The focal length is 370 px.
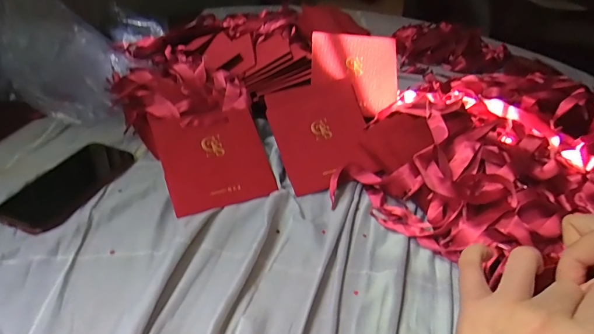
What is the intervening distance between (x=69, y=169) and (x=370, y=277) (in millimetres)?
437

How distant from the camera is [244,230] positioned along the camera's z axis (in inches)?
17.51

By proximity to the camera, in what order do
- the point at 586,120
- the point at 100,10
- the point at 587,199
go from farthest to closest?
the point at 100,10, the point at 586,120, the point at 587,199

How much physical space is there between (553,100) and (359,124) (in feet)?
1.146

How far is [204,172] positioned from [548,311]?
1.287ft

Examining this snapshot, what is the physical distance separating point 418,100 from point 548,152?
0.602 ft

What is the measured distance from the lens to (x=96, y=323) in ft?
1.136

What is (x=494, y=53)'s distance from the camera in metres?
0.951

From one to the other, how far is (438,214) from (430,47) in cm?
64.4

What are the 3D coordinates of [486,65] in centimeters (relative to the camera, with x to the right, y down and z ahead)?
(47.0, -25.0, 91.9)

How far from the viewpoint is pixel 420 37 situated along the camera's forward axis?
97.9 centimetres

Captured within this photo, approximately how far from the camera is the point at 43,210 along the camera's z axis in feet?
1.595

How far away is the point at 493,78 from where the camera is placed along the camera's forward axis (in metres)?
0.715

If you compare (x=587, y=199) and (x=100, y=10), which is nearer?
(x=587, y=199)

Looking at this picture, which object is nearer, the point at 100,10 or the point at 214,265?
the point at 214,265

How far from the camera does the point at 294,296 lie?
38.0cm

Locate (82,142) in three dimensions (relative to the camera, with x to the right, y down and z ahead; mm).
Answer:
(-319, -37, 553)

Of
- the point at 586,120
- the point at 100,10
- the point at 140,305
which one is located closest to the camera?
the point at 140,305

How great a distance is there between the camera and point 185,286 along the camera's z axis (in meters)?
0.386

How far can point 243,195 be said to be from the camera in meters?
0.495

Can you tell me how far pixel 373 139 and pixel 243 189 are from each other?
195 mm

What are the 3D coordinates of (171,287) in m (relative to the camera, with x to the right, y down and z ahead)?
(-0.129, 0.123, 0.380)

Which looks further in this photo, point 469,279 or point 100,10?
point 100,10
